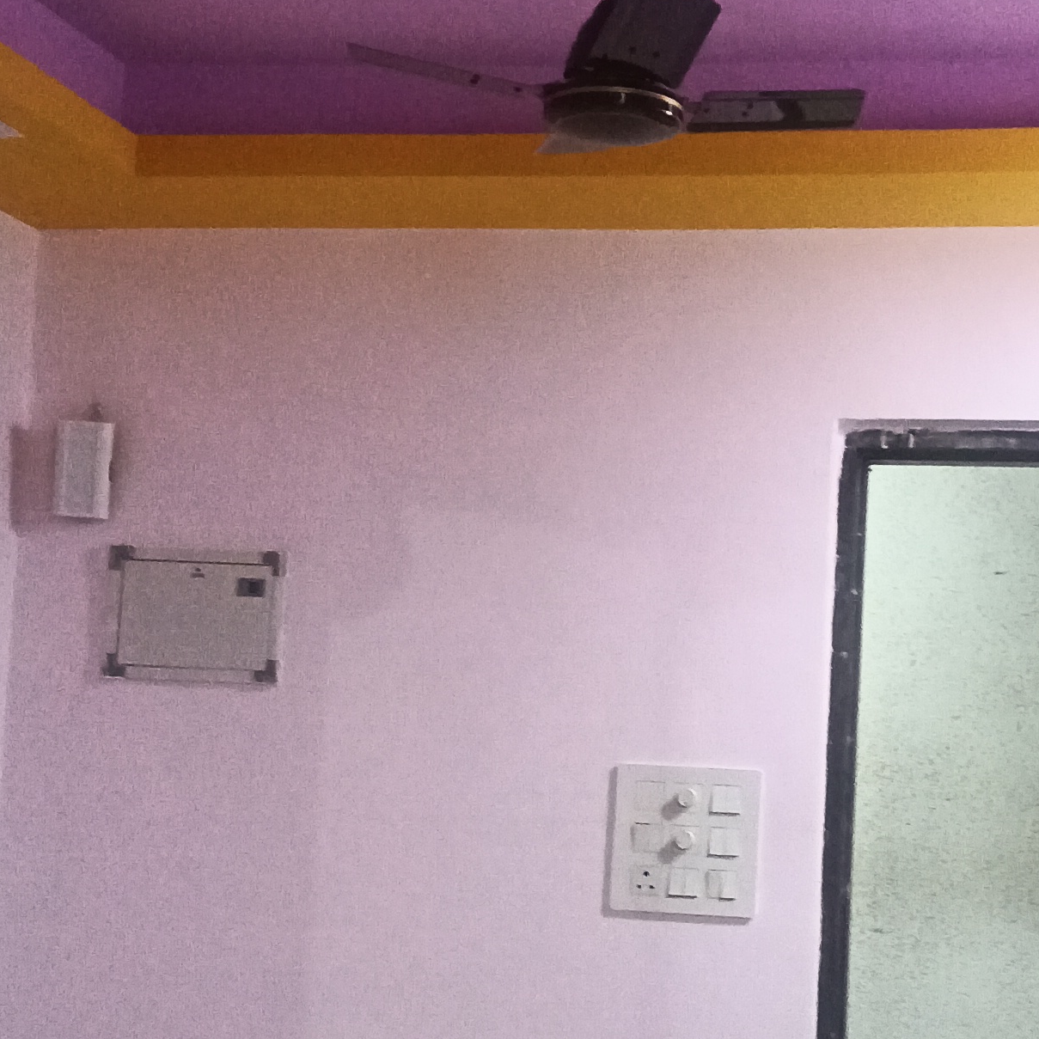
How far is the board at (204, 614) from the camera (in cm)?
339.0
